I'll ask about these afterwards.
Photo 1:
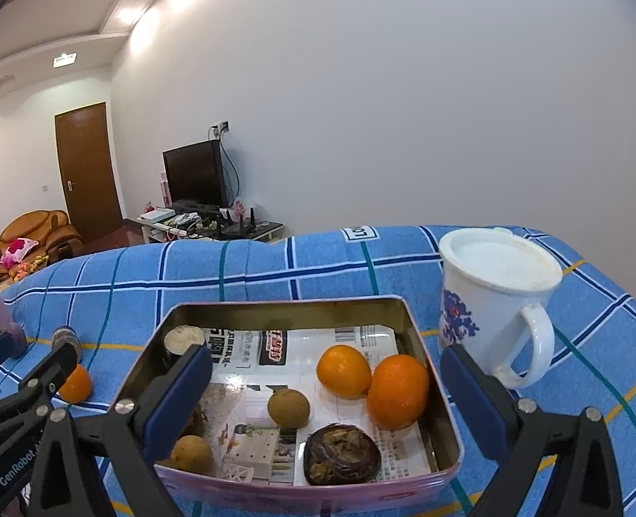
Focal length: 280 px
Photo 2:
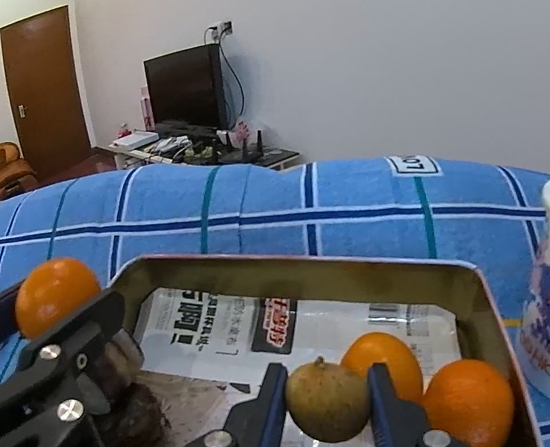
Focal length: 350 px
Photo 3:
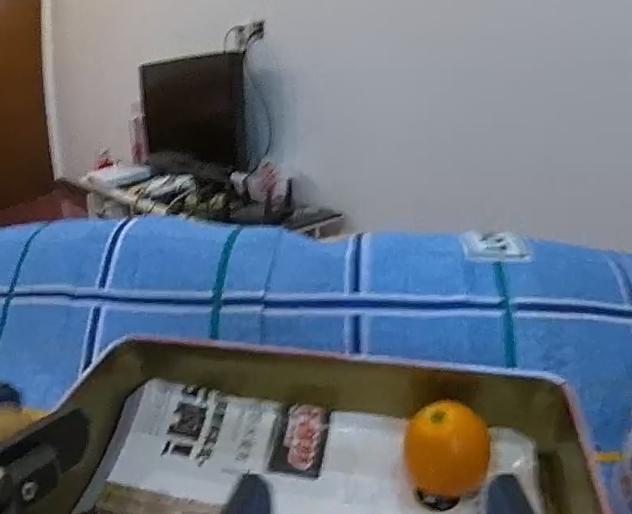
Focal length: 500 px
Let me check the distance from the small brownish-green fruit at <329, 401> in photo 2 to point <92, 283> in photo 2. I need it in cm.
~10.1 cm.

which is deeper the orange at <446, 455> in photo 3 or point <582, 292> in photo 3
Point <582, 292> in photo 3.

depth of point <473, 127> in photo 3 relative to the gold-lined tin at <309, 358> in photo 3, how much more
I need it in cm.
~99.3 cm.

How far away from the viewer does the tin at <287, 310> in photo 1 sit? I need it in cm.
~22.5 cm.

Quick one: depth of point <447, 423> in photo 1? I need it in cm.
~11.0 cm.

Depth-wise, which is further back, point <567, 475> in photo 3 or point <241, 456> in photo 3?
Point <241, 456> in photo 3.

